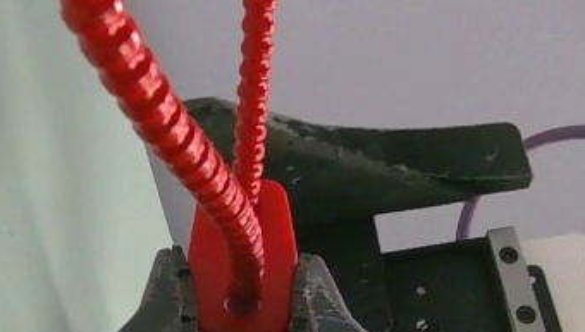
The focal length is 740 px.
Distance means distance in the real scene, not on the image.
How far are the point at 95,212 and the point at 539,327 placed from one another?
1.506 feet

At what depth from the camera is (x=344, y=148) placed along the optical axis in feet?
0.669

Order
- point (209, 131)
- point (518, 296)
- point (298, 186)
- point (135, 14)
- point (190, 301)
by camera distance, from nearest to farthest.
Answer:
point (190, 301) < point (209, 131) < point (298, 186) < point (518, 296) < point (135, 14)

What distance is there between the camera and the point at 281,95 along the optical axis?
77.9 cm

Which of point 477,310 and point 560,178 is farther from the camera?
point 560,178

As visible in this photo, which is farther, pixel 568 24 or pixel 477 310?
pixel 568 24

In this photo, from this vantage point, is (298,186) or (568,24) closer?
(298,186)

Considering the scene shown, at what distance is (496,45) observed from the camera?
29.14 inches

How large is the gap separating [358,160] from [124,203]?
505 mm

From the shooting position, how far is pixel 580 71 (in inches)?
28.74

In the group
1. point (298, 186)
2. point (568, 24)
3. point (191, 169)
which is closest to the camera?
point (191, 169)

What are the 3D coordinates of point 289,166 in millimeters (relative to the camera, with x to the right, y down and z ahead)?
(-1, 0, 201)

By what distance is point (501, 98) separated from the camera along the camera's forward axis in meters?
0.745

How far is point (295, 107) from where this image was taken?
778mm

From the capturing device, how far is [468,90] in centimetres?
75.0

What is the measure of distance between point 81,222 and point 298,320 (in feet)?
1.694

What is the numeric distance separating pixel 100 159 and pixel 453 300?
473mm

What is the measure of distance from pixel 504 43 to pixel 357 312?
1.877ft

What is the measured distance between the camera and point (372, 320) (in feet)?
0.734

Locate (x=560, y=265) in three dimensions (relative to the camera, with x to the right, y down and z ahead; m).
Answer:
(0.087, 0.033, 0.243)

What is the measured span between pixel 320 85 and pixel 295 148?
1.915ft

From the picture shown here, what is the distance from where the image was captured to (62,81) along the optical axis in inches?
24.35

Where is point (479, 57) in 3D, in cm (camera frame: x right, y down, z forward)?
(18.4, -10.7, 74.4)
